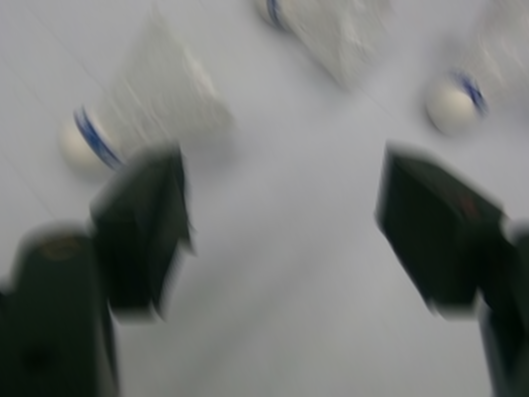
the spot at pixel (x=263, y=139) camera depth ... 8.0 inches
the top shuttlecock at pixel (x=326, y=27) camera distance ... 7.5 inches
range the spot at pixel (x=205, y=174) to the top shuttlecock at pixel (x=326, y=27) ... 4.0 inches
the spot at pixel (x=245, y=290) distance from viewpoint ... 6.8 inches
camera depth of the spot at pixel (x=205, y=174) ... 7.5 inches
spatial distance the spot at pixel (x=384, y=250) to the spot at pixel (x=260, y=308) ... 2.8 inches
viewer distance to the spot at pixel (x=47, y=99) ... 7.7 inches
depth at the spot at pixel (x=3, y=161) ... 7.1 inches
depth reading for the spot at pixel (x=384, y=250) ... 7.4 inches
